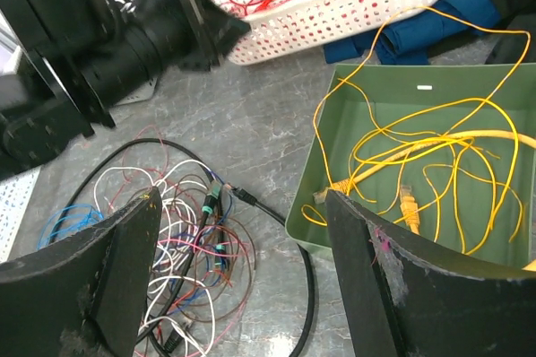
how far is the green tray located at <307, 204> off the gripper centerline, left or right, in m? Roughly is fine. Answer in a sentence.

Centering the tool tip on the green tray located at <307, 204> calls for a sideways translation of 0.06 metres right.

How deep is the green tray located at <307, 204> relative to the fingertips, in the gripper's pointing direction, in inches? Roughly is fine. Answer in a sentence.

To be level with the green tray located at <307, 204>, the gripper must still advance 4 inches.

